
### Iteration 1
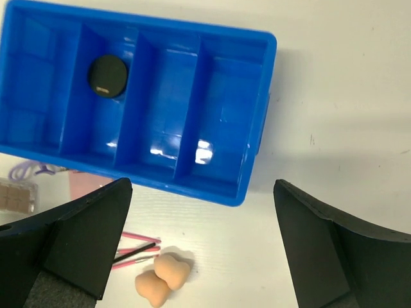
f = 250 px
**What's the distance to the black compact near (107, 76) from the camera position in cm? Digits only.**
35.5

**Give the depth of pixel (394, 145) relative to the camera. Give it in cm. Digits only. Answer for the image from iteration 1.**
33.7


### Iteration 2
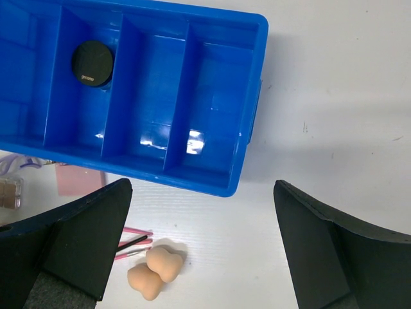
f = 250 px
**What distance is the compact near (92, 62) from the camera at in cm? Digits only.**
33.8


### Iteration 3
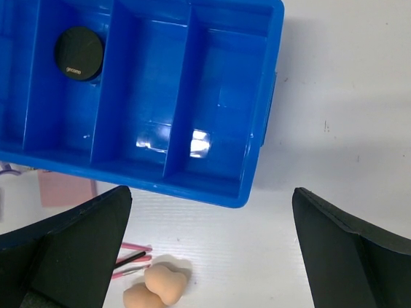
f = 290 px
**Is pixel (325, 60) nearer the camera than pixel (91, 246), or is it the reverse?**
pixel (91, 246)

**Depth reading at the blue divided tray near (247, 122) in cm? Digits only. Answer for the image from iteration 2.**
27.3

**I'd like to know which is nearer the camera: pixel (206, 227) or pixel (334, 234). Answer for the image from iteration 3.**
pixel (334, 234)


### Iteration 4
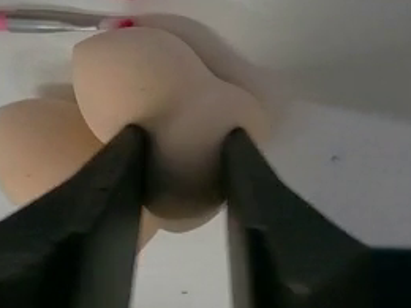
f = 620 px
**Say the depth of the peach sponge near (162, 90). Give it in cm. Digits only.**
14.1

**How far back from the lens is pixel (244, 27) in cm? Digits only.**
15.1

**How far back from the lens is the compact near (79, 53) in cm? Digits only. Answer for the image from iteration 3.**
33.8

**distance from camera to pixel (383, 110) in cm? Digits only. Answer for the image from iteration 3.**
32.0


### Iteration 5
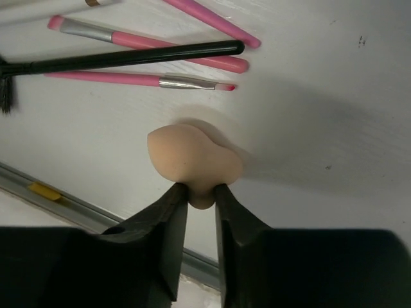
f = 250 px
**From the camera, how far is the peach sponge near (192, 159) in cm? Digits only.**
12.5


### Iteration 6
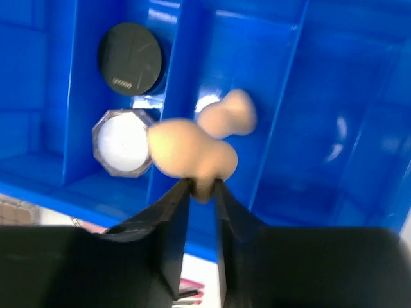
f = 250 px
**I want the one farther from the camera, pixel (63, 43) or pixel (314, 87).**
pixel (63, 43)

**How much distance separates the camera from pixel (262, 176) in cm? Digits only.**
24.7

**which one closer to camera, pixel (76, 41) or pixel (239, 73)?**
pixel (76, 41)

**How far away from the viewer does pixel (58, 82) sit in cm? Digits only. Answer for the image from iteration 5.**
15.5

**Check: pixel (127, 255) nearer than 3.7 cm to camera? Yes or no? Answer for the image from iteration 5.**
No.

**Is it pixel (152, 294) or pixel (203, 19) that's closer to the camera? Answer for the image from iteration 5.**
pixel (152, 294)

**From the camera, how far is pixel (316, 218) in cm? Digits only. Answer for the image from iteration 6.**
24.7

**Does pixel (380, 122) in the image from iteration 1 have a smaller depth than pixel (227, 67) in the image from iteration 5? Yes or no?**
No.

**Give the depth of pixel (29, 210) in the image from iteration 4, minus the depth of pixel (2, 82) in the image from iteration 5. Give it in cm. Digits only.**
-7.0

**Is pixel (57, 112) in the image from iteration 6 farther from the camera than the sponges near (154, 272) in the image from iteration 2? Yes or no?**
No.

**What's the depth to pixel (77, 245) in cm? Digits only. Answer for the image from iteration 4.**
8.3

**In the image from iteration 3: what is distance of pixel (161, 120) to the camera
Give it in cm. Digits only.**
36.0

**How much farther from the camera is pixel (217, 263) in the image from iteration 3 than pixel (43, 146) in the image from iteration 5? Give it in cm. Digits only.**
16.4

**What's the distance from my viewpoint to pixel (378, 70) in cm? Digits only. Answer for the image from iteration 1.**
33.6

